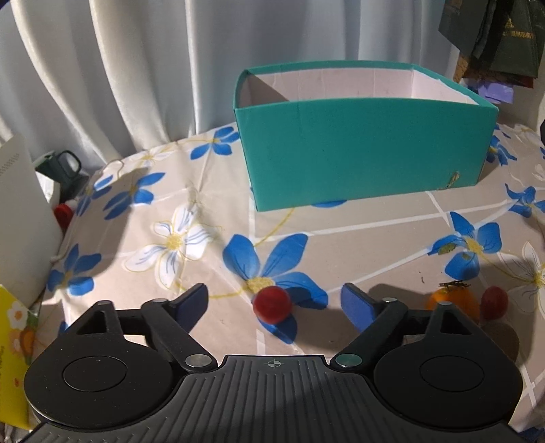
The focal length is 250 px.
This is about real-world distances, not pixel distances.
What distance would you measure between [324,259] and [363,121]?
121 mm

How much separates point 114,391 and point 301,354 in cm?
13.4

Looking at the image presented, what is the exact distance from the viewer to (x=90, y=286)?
0.706 feet

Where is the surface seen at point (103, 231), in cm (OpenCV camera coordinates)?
(-21.8, 0.8, 27.6)

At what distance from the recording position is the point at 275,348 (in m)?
0.160

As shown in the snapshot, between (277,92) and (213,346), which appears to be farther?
(277,92)

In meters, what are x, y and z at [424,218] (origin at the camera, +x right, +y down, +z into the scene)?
(0.152, -0.006, 0.223)

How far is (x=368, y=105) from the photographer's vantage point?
181mm

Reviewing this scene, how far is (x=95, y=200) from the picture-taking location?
13.20 inches

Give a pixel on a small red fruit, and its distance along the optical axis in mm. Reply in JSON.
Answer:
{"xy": [272, 304], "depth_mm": 165}

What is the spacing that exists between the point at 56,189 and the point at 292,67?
1.387 ft

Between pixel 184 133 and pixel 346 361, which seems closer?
pixel 346 361

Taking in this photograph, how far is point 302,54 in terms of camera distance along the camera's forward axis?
0.406 metres

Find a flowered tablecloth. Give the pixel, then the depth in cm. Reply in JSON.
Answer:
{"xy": [375, 239], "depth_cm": 21.6}

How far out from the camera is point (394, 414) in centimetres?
4.0

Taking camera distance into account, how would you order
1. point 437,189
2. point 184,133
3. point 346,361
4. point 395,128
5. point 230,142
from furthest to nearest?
1. point 184,133
2. point 230,142
3. point 437,189
4. point 395,128
5. point 346,361

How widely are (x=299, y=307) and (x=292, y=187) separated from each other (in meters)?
0.113

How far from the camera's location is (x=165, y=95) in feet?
1.199

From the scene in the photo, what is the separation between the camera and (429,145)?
207mm
